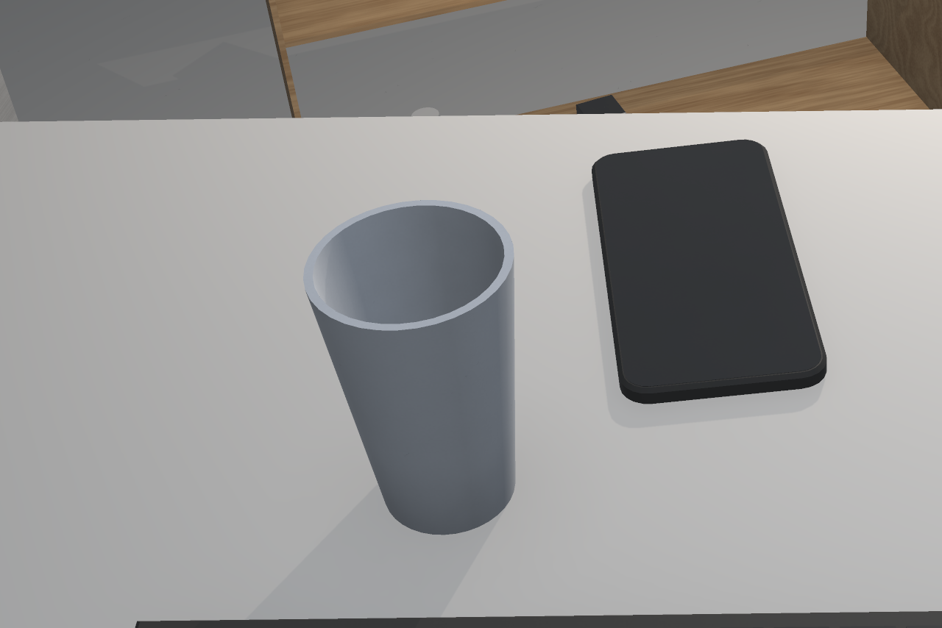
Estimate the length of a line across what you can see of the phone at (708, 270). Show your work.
Physical size ≈ 7.4 cm
Endpoints: (606, 284), (798, 259)
Size in the image = √((798 - 606)² + (284 - 259)²) = 194 px
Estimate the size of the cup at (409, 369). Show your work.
Physical size ≈ 11.1 cm
Endpoints: (408, 201), (410, 528)
Size in the image = √((410 - 408)² + (528 - 201)²) = 327 px
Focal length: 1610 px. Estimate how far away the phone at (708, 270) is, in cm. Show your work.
Depth = focal length · physical size / size in the image = 1610 · 7.4 / 194 = 61.4 cm
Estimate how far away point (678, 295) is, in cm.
61.2
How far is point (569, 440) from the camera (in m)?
0.570
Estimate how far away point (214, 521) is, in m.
0.560
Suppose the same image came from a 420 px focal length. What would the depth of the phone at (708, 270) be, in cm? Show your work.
Depth = focal length · physical size / size in the image = 420 · 7.4 / 194 = 16.0 cm
